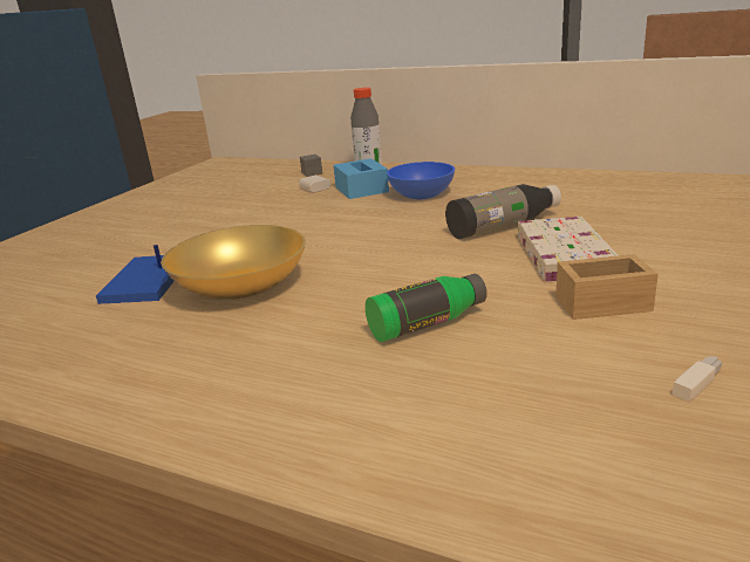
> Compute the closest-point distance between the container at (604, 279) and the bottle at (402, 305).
74 mm
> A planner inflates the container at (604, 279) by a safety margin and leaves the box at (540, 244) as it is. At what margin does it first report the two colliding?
28 mm
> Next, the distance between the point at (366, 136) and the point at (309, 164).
129 mm
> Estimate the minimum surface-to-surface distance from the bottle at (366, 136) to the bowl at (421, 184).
87 mm
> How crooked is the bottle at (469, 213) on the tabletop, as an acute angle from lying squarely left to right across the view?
25°
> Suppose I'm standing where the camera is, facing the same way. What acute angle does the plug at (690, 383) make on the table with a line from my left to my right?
40°
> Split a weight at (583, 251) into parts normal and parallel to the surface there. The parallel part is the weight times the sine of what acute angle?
0°
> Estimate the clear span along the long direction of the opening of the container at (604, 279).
61 mm
